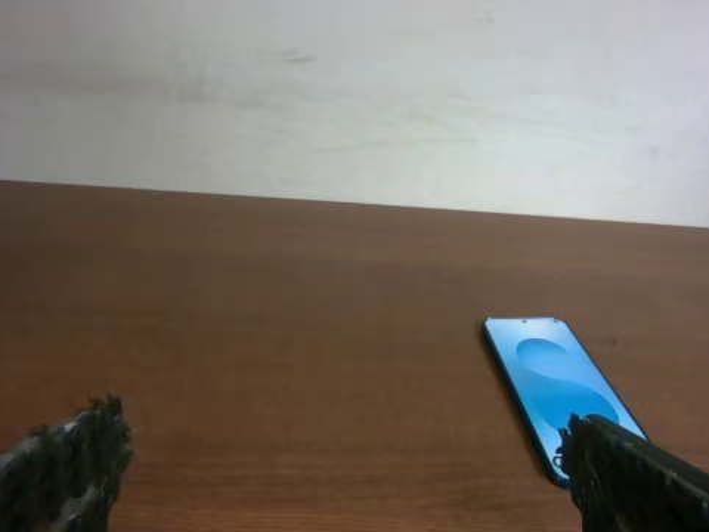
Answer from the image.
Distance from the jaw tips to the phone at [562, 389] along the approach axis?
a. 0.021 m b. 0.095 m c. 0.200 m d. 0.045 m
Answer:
c
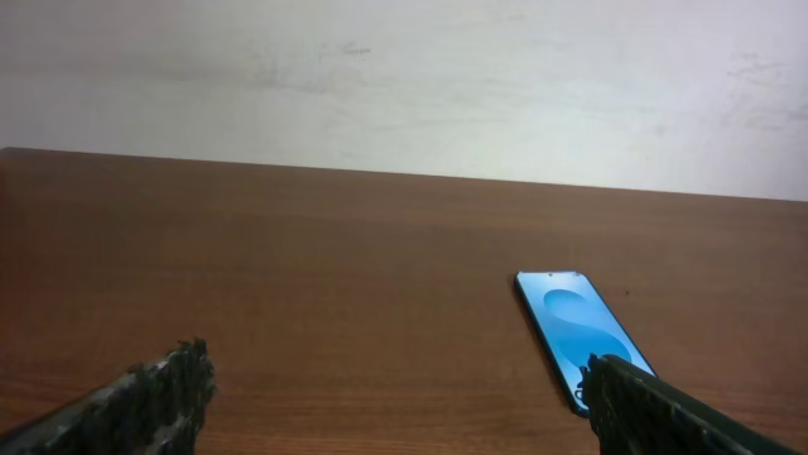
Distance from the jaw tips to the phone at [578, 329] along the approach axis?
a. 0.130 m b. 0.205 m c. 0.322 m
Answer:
b
